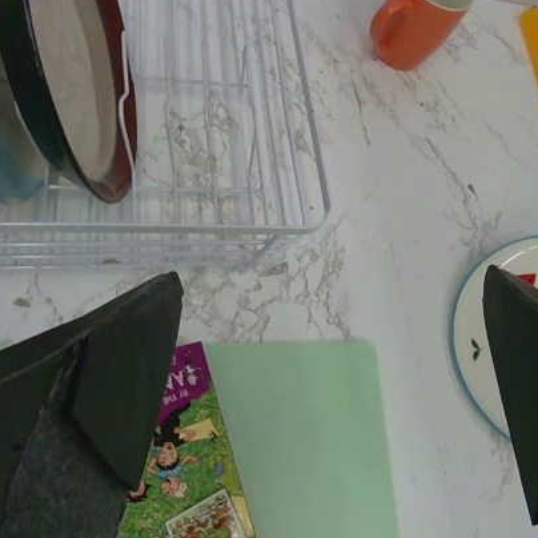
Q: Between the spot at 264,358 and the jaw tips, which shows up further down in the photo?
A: The spot at 264,358 is further down in the photo.
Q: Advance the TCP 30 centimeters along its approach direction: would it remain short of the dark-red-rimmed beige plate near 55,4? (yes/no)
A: no
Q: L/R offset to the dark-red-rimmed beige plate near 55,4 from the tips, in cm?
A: Lining my fingers up with the dark-red-rimmed beige plate near 55,4 takes a sideways move of 17.3 centimeters left.
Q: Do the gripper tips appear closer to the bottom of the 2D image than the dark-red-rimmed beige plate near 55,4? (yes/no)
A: Yes.
